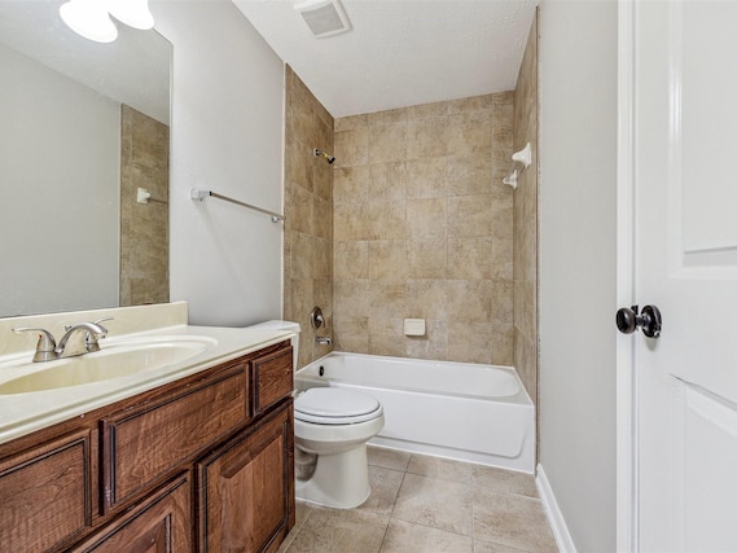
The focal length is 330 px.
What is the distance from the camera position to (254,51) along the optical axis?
181 centimetres

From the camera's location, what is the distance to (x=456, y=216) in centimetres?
254

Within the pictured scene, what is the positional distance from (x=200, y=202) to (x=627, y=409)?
1.64 m

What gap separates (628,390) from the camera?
75 cm

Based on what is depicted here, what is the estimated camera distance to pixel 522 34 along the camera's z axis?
1.88 meters

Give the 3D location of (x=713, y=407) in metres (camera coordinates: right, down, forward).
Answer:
(0.52, 0.20, 0.52)

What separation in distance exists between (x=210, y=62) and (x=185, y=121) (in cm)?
37

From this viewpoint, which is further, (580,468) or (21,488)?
(580,468)

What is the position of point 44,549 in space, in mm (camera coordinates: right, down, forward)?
(-497, 419, 485)

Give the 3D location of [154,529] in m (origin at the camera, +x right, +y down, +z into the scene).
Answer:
(-0.45, 0.53, 0.67)

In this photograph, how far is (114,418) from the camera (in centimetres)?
59

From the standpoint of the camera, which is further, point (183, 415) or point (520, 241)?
point (520, 241)

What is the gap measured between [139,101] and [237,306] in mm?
966

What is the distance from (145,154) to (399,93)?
1.86 m

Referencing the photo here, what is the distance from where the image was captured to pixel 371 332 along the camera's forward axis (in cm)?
272

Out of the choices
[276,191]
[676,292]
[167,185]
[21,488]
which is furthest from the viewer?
[276,191]

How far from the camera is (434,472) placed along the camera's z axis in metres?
1.73

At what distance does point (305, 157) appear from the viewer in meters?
2.35

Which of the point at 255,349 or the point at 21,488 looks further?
the point at 255,349

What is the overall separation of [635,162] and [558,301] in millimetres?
704

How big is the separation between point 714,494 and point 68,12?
1926 mm

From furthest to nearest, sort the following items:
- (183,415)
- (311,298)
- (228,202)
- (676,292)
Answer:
1. (311,298)
2. (228,202)
3. (183,415)
4. (676,292)

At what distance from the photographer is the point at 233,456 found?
0.89 metres
